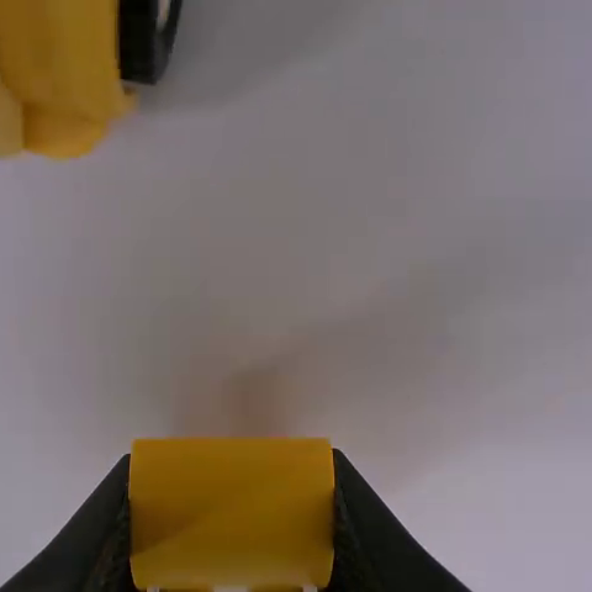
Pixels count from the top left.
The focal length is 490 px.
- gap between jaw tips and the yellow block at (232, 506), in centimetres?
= 2.3
